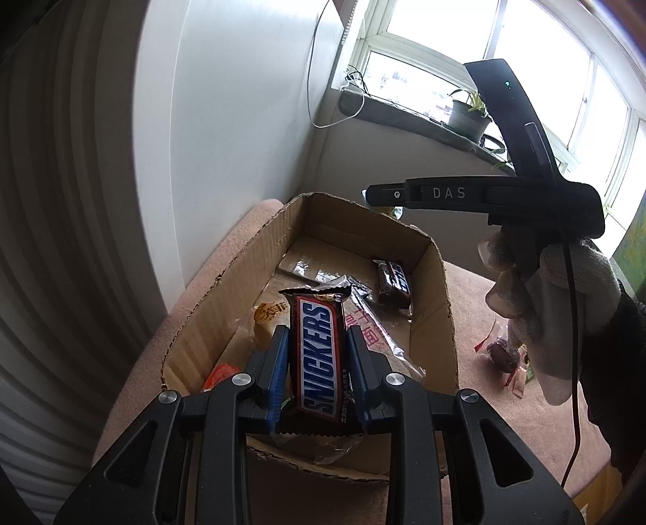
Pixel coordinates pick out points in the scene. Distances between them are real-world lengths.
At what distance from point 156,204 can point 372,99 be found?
2.186ft

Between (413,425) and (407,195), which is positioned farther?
(407,195)

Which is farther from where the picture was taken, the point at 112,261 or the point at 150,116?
the point at 112,261

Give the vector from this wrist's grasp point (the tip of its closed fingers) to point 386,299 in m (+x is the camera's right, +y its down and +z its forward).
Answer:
(0.068, -0.003, 0.112)

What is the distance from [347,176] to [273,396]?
742 millimetres

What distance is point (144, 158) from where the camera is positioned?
106 millimetres

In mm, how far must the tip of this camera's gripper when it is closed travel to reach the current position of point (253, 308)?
103

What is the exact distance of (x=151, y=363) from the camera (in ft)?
0.514

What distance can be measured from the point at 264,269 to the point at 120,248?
0.131 metres

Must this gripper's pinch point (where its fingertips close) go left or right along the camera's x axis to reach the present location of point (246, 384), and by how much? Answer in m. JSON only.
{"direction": "left", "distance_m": 0.024}

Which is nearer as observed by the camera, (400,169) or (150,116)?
(150,116)

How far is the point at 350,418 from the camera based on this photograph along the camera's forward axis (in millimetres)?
90

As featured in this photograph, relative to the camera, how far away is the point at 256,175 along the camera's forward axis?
1.127ft

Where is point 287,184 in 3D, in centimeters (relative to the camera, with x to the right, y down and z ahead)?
(-7.4, -20.1, 56.8)

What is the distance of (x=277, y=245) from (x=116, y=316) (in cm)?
23.5

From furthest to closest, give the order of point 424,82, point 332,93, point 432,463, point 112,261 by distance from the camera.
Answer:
point 424,82 → point 332,93 → point 112,261 → point 432,463

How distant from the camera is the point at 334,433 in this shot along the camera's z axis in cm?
8.7

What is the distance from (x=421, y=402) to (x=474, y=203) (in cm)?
9.7

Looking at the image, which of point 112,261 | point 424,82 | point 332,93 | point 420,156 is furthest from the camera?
point 424,82

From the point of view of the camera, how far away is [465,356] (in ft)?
0.763

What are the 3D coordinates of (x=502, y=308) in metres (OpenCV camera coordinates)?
(0.123, 0.026, 0.130)

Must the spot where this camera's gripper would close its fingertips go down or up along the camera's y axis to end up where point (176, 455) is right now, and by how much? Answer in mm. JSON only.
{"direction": "down", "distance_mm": 19}

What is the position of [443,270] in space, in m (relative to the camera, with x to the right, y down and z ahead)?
(0.125, 0.002, 0.225)

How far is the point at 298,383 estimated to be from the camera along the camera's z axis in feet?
0.308

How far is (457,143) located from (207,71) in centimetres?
71.2

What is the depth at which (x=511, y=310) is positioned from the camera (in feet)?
0.411

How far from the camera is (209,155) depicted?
7.61 inches
